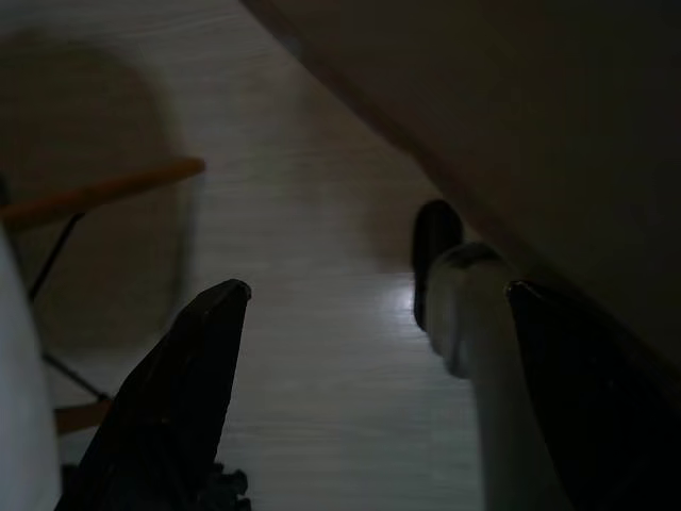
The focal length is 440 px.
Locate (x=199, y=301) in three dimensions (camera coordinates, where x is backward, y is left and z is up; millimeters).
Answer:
(-93, 31, -10)

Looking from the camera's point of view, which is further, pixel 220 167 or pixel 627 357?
pixel 220 167

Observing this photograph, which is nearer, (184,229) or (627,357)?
(627,357)

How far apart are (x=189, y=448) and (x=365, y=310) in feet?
1.875

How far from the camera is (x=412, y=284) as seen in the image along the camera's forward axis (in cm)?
63.1

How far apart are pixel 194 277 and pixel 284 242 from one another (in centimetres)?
16.3

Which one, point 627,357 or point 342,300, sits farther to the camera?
point 342,300

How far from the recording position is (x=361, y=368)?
64.9cm

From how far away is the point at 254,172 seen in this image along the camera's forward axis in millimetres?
645

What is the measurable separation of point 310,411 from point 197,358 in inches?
25.21

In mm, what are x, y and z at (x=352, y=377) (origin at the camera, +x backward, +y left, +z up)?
(-653, -13, -185)

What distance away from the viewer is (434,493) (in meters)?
0.648

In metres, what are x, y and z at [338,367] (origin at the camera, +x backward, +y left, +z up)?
(-0.655, 0.008, -0.171)

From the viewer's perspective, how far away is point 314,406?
67.3cm

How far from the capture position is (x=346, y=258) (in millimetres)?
641

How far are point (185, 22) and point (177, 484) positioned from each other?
0.709m

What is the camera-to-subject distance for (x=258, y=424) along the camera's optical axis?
2.269ft

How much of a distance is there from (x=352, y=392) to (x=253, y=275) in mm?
233

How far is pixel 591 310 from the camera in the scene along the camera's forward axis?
0.110 m

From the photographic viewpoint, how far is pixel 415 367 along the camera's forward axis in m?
0.635

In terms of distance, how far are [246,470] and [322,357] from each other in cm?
23.8
